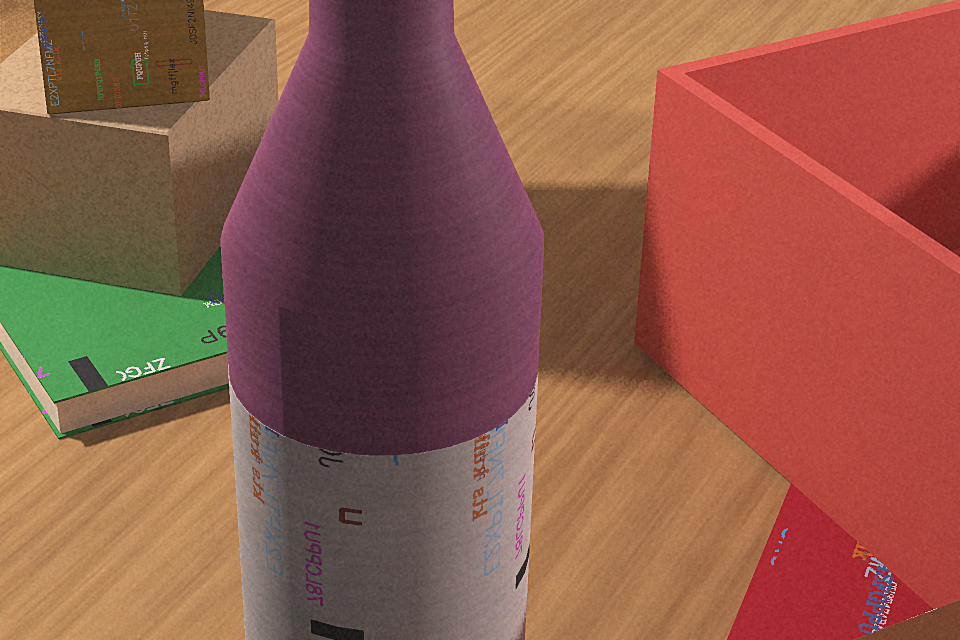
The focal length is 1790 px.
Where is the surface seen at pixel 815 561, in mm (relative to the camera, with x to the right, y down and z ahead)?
(114, 82, 609)

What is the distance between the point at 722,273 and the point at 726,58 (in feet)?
0.265

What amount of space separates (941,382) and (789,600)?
9.1 centimetres

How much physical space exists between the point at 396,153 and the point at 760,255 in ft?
0.879

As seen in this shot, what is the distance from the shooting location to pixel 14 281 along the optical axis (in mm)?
718

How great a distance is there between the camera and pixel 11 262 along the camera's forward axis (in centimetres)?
72.4

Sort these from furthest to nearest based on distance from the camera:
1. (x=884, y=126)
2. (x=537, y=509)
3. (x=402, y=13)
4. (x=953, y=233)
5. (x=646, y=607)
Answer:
(x=953, y=233) > (x=884, y=126) > (x=537, y=509) > (x=646, y=607) > (x=402, y=13)

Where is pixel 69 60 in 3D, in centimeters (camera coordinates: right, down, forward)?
(-15.4, -9.7, 67.1)

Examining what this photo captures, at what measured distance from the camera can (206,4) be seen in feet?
3.274

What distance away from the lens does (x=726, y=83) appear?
2.178 ft

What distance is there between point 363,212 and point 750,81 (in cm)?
31.7

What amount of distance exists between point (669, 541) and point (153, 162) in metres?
0.241

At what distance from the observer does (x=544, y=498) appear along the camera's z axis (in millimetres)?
637

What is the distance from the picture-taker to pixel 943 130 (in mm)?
738

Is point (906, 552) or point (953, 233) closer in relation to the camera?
point (906, 552)

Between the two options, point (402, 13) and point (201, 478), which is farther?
point (201, 478)

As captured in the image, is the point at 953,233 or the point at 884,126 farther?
the point at 953,233

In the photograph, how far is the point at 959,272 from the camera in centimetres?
53.8

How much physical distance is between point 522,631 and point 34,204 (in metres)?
0.322

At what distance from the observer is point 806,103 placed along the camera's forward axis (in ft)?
2.264

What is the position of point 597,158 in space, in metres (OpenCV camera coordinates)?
(0.056, -0.077, 0.855)

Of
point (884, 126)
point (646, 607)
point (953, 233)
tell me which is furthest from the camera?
point (953, 233)

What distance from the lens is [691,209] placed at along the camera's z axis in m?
0.657
